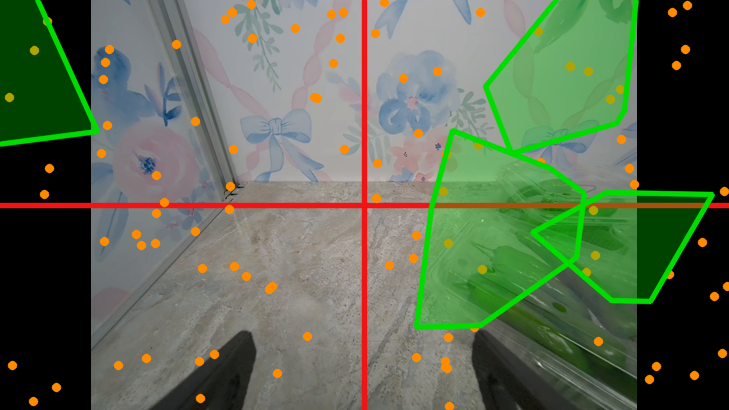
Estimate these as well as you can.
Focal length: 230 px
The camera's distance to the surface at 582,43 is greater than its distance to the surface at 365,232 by 0.061 m.
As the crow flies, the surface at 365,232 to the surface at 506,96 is 0.368 m.
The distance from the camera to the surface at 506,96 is 0.437 m.
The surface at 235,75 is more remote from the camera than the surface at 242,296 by 0.165 m.
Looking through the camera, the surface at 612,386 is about 0.164 m away.
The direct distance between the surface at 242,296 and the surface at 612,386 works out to 0.329 m.
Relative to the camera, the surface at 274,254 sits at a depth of 0.304 m.
